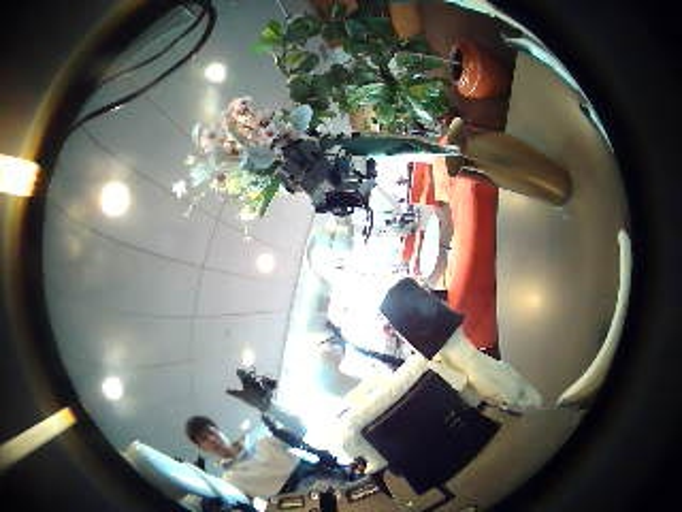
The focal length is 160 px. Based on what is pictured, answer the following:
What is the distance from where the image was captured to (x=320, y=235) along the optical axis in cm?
47.2

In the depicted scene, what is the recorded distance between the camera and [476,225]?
0.70 meters

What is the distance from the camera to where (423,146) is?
8.40 inches

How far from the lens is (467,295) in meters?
0.75

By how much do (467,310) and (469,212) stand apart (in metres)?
0.58

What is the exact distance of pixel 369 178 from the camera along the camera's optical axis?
0.34m

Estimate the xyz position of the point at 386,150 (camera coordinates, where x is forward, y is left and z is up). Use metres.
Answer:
(0.240, -0.086, 0.174)

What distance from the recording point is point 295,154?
0.23 m

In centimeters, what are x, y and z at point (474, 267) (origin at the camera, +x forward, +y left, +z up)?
(71.7, -76.3, -8.5)

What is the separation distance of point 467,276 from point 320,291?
2.792 feet

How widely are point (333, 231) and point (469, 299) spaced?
0.90 meters

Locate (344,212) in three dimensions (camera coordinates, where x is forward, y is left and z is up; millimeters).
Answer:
(421, -21, 107)

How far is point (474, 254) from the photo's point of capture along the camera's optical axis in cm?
71.4

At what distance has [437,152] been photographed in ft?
0.69

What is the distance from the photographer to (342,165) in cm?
25.2
